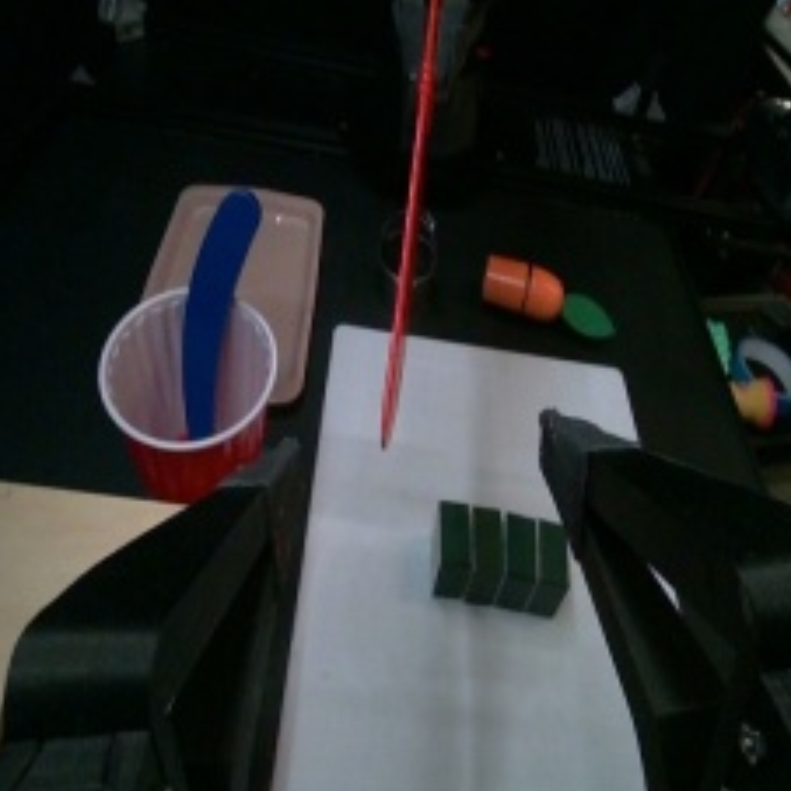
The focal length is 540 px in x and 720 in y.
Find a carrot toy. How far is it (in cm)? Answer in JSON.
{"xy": [523, 278], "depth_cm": 57.8}
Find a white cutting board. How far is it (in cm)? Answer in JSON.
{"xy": [400, 701], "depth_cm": 36.4}
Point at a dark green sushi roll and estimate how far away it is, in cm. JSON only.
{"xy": [488, 554], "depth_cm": 38.3}
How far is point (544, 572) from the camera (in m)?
0.38
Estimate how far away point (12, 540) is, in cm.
25.8
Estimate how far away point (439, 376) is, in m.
0.53
